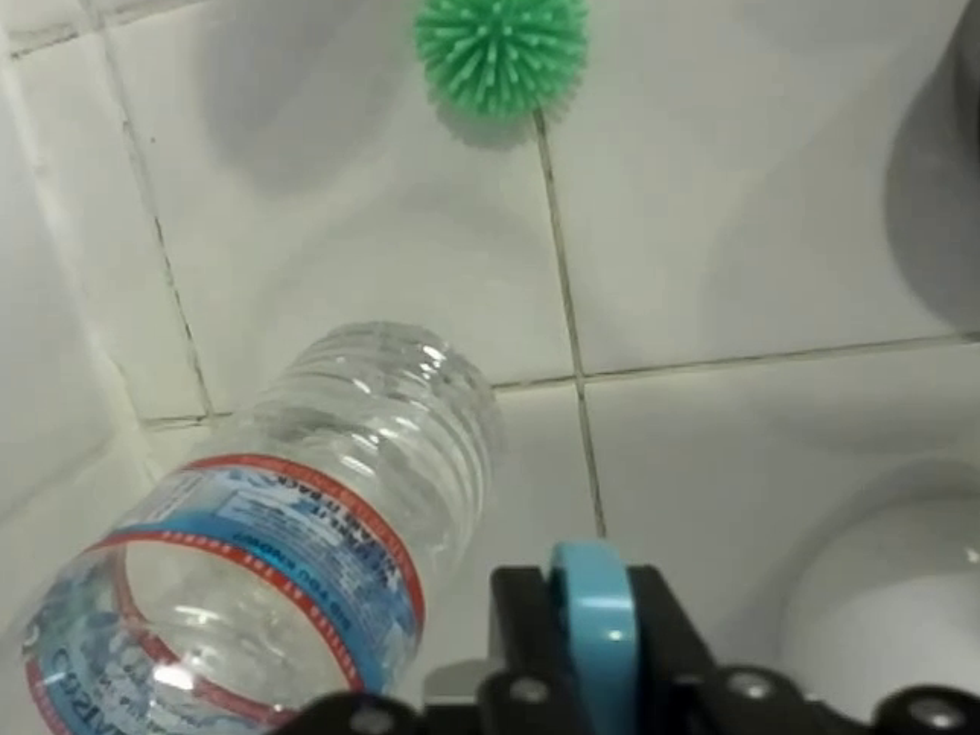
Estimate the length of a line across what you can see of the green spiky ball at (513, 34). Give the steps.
Real size ≈ 3.7 cm
Opposite edges: (414, 34), (585, 34)
Size in the image = 585 − 414 = 171 px
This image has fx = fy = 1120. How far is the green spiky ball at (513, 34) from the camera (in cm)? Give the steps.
Depth = focal length × real size ÷ size in the image = 1120 × 3.7 ÷ 171 = 24.2 cm
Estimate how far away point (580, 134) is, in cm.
27.1
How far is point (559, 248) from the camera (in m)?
0.284
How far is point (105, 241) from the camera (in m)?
0.322
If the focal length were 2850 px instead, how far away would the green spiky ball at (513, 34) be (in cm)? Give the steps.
Depth = focal length × real size ÷ size in the image = 2850 × 3.7 ÷ 171 = 61.7 cm
